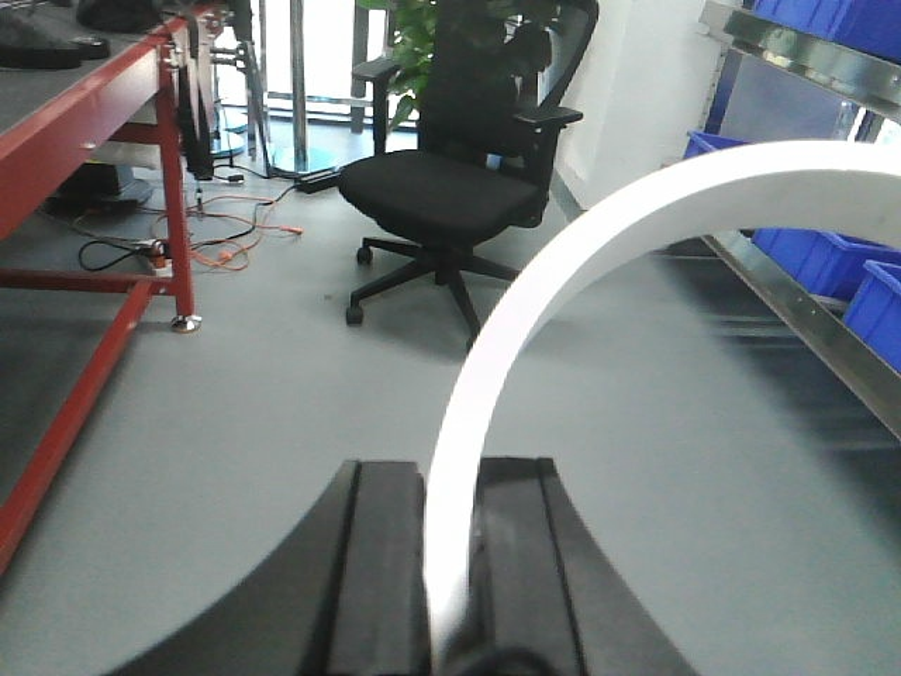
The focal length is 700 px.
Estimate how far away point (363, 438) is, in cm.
163.0
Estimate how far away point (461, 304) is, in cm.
200.0
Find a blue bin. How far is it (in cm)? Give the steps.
Location: (874, 310)
Endpoints: (872, 261), (872, 348)
Size in the image = 348 − 261 = 87 px
Real size ≈ 19.0 cm
Distance from the camera = focal length × real size ÷ size in the image = 700 × 19.0 ÷ 87 = 152.9 cm
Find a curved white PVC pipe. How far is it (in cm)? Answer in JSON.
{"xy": [839, 186], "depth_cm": 11.3}
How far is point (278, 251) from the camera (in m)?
2.334
